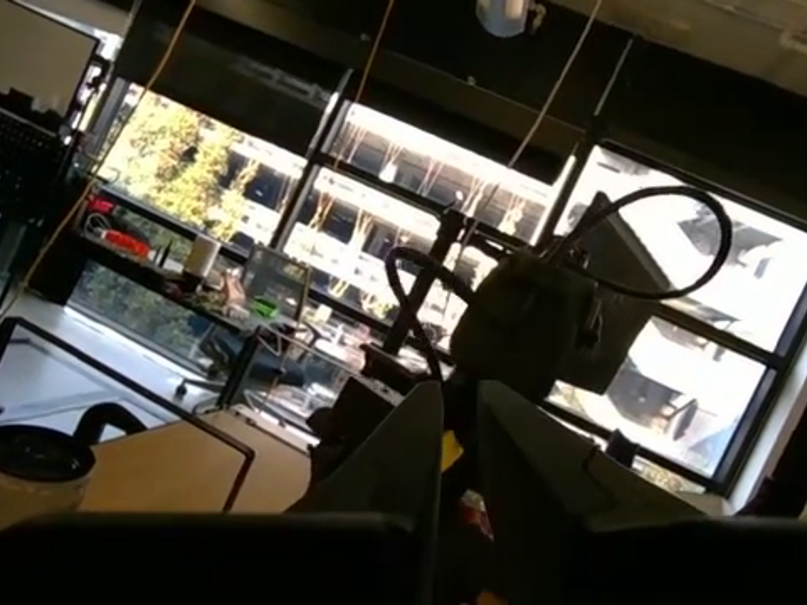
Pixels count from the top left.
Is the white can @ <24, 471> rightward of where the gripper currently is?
No
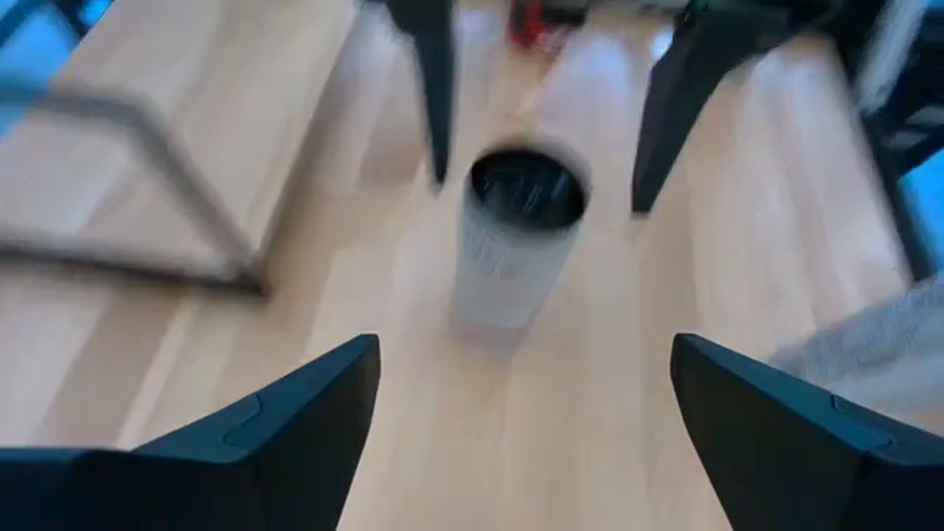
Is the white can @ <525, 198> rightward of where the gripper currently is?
Yes
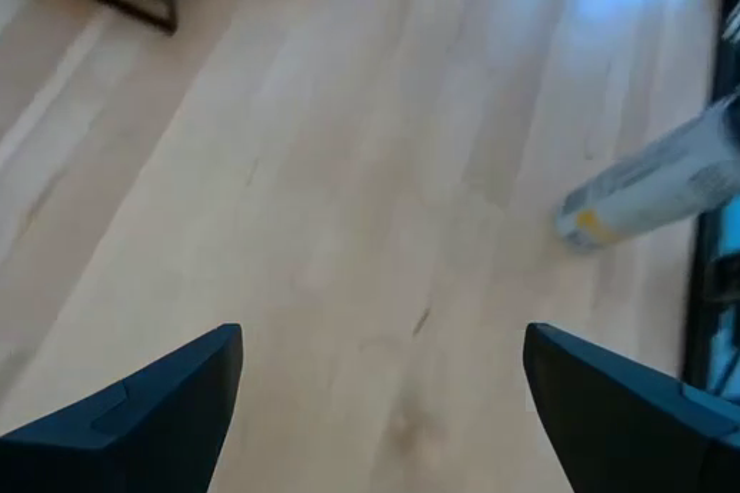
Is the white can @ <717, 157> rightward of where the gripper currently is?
Yes
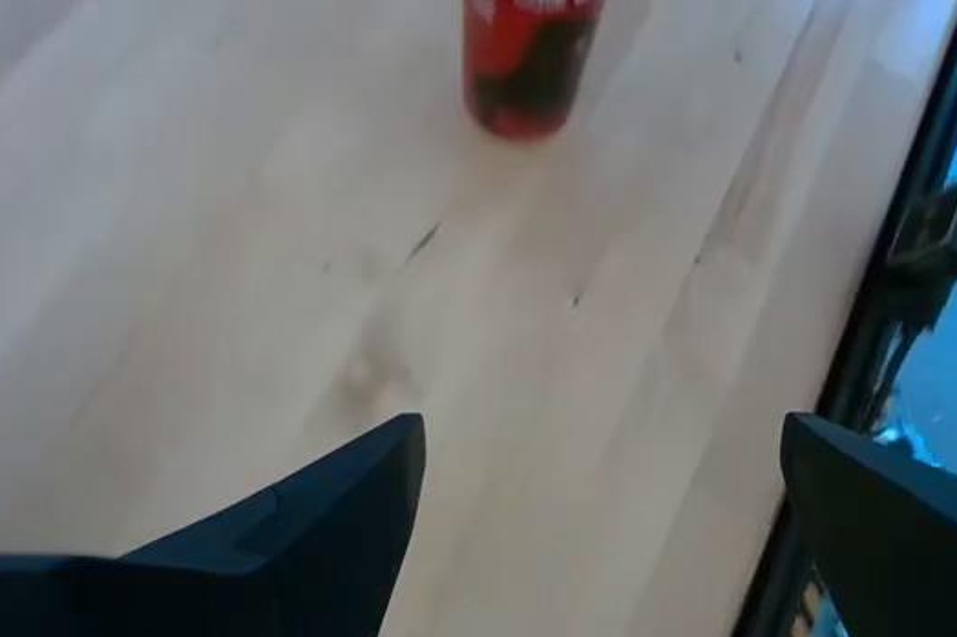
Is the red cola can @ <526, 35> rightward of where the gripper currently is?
No
